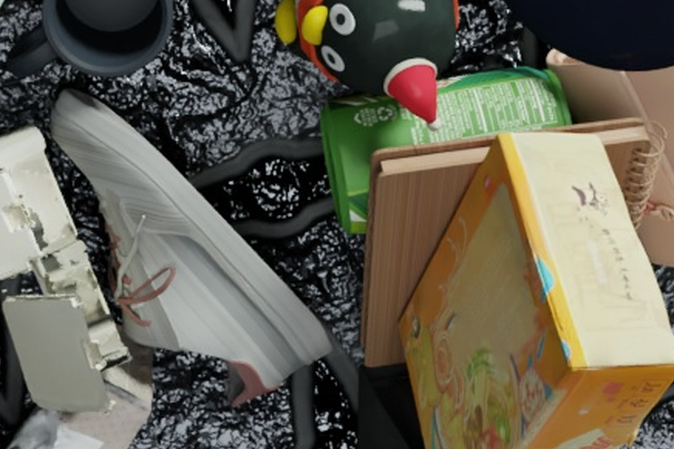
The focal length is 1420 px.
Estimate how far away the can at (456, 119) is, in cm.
86.7
